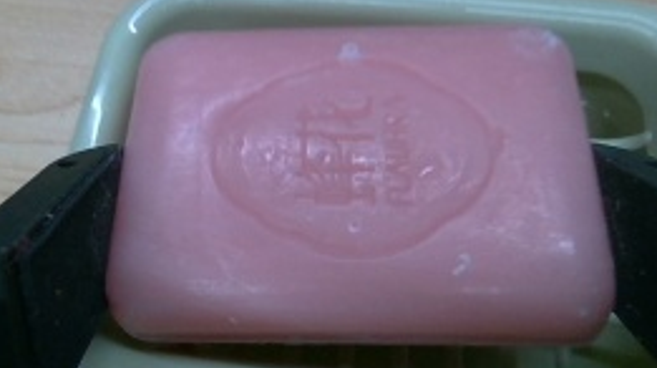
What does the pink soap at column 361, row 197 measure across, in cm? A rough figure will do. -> 7 cm wide.
